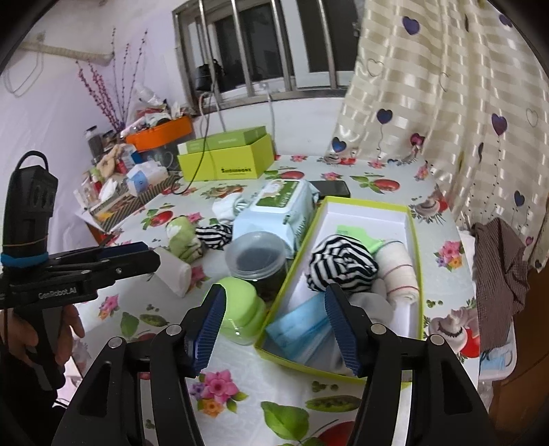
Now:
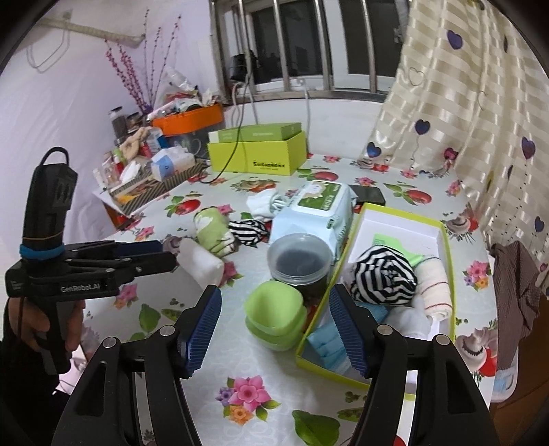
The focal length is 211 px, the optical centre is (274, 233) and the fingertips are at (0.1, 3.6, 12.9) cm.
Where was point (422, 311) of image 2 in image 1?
[383, 296]
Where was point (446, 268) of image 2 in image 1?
[411, 251]
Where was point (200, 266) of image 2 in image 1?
[171, 272]
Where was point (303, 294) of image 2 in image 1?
[257, 288]
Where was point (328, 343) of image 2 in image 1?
[286, 333]
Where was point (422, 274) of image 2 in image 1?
[382, 259]
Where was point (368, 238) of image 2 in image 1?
[331, 230]
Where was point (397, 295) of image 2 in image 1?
[355, 282]
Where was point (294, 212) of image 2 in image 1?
[253, 213]
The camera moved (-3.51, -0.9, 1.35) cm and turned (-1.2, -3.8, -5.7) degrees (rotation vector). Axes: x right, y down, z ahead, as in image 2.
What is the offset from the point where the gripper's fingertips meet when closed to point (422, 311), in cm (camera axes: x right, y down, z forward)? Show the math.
Same point in image 1: (383, 296)
Lens distortion: too large to triangulate
Estimated depth ≈ 15.7 cm
Right of the camera ≈ 14.4 cm
Down from the camera ≈ 7.6 cm
From the fingertips = (right, down, depth) - fingertips = (14.4, 7.6, 15.7) - (0.1, 3.6, 12.9) = (14.3, 4.0, 2.8) cm
If I closed now, would that point be between the fingertips? no
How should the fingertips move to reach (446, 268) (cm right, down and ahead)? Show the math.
Same point in image 1: (411, 251)
Lens distortion: too large to triangulate
Estimated depth ≈ 21.8 cm
Right of the camera ≈ 23.9 cm
Down from the camera ≈ 4.8 cm
From the fingertips = (right, down, depth) - fingertips = (23.9, 4.8, 21.8) - (0.1, 3.6, 12.9) = (23.8, 1.2, 8.9) cm
If I closed now, would that point be between the fingertips? no
